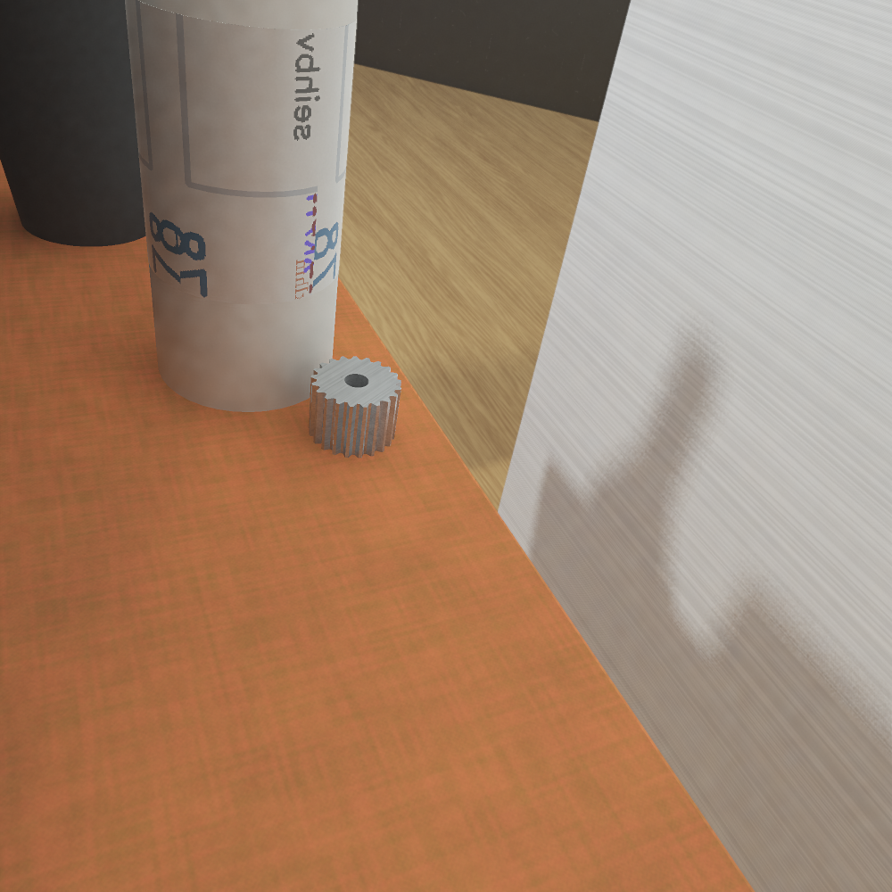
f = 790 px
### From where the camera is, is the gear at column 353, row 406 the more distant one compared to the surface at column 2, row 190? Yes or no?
no

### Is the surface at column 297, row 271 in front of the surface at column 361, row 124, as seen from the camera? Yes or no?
yes

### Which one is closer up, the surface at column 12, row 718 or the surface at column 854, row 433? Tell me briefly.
Should be the surface at column 12, row 718.

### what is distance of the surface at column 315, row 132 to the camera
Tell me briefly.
Roughly 21.3 centimeters from the viewpoint.

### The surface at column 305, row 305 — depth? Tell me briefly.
Approximately 24.5 centimeters.

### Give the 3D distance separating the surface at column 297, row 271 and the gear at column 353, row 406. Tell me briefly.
It's about 4.3 centimeters.

